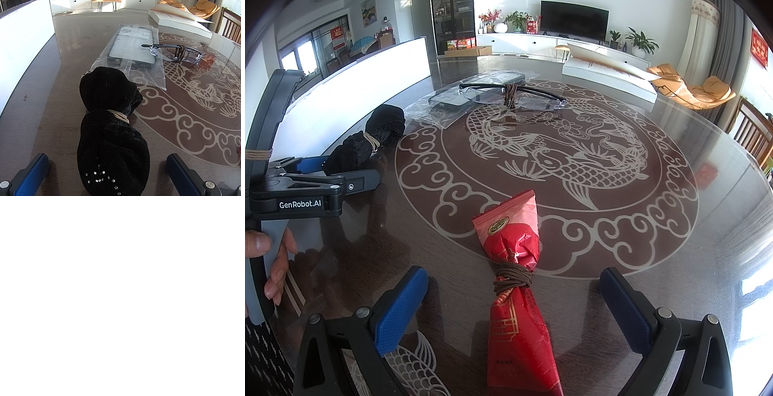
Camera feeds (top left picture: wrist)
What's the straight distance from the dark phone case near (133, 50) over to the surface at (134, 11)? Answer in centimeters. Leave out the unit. 283.3
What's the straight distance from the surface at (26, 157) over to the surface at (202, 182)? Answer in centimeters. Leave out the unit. 15.4
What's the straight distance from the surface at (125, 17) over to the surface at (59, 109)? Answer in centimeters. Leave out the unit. 39.9
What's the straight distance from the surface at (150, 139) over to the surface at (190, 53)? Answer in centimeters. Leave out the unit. 22.9
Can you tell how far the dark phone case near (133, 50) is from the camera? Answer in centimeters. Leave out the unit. 22.8
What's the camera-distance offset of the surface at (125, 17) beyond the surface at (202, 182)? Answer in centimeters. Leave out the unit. 34.9
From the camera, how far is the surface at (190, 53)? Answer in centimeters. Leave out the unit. 26.7
